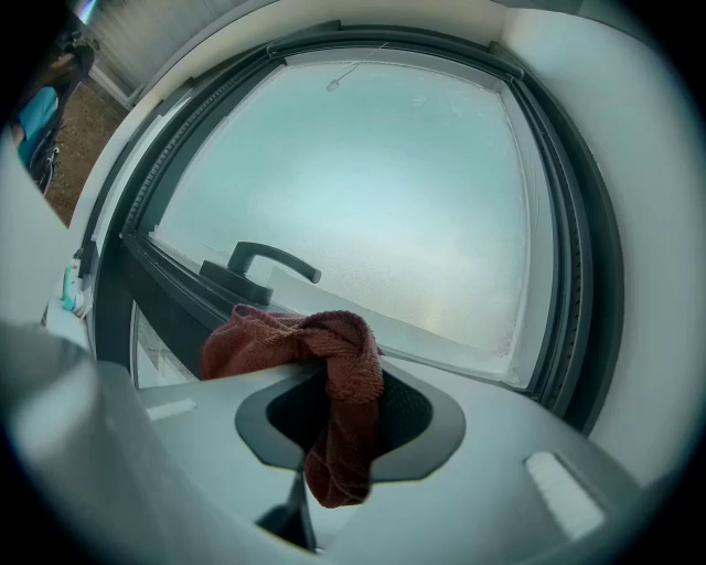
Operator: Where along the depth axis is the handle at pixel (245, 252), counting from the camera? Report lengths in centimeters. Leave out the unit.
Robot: 18.2
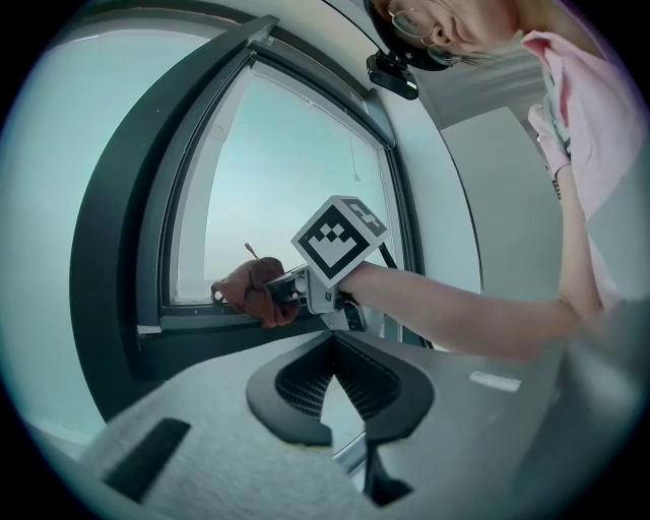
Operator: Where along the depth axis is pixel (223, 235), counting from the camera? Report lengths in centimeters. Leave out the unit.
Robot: 26.1
